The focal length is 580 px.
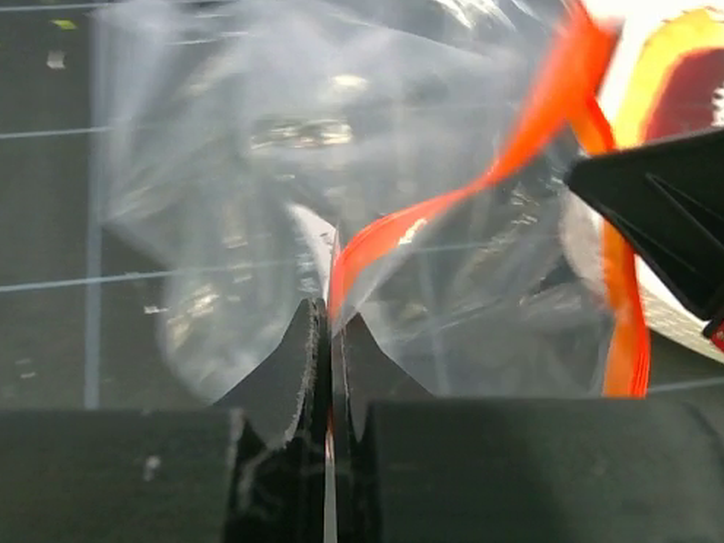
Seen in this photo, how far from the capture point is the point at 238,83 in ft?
1.354

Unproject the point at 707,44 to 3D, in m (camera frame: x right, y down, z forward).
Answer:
(0.258, -0.170, 0.428)

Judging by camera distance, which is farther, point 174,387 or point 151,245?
point 151,245

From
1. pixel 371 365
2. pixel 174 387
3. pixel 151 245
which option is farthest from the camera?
pixel 151 245

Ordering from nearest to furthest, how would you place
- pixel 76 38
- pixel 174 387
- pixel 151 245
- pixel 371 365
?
pixel 371 365 → pixel 174 387 → pixel 151 245 → pixel 76 38

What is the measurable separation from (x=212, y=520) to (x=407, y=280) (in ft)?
1.130

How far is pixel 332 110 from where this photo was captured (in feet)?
1.354

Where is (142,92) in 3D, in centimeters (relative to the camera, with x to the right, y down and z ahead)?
(-15.5, -12.6, 39.3)

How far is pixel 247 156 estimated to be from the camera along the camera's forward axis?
39.6cm

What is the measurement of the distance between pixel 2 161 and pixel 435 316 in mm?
301

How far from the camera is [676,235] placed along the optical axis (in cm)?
20.0

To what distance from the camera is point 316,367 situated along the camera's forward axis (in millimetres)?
102

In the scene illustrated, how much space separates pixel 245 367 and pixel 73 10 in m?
0.295

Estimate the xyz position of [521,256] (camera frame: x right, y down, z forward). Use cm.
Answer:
(10.5, -1.0, 38.2)

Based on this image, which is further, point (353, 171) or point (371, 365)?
point (353, 171)

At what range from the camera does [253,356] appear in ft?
1.143

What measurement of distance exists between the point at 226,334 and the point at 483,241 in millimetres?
177

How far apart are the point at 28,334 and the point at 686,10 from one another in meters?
0.516

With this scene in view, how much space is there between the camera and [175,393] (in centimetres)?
33.3

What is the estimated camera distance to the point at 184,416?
0.034 meters

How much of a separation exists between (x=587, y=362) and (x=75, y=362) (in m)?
0.314

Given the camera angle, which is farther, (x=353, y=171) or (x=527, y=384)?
(x=353, y=171)

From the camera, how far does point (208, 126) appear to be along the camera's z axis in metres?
0.400
